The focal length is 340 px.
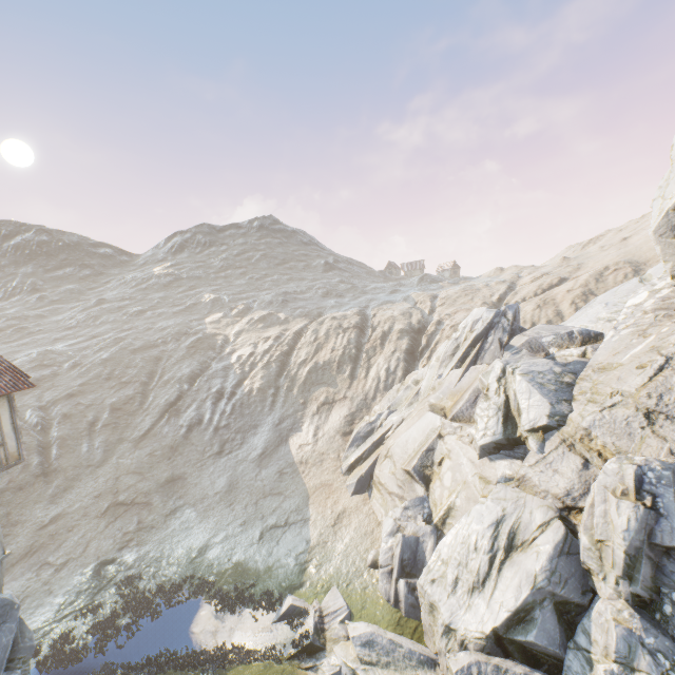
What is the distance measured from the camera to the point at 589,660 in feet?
30.9

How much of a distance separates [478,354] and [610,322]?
7.50 m

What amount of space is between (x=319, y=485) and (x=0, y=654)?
55.2ft

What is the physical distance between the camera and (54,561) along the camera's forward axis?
21.6m

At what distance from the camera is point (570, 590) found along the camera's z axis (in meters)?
10.7

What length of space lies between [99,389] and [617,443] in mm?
47151

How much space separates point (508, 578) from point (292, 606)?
10.1 meters

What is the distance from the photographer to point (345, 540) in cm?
1969

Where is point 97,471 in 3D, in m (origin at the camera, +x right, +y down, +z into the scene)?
(-20.77, 11.64, 29.22)

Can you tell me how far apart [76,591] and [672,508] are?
92.6ft

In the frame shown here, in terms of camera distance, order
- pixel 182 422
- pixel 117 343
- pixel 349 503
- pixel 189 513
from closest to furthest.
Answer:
pixel 349 503
pixel 189 513
pixel 182 422
pixel 117 343

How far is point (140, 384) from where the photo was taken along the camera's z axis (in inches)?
1593

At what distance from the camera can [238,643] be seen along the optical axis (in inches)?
585

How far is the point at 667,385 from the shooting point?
40.0ft

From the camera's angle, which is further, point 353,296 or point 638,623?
point 353,296

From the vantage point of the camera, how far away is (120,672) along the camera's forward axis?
14.2 meters

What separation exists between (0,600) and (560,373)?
24491mm

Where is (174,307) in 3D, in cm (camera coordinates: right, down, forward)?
(-3241, -598, 6712)

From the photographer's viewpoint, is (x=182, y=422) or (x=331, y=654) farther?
(x=182, y=422)

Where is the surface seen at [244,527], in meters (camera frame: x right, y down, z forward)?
(-6.24, 12.74, 22.58)

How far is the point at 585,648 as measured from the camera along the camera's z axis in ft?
31.4

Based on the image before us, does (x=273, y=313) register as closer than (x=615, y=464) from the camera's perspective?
No

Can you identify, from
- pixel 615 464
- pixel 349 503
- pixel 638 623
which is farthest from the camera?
pixel 349 503
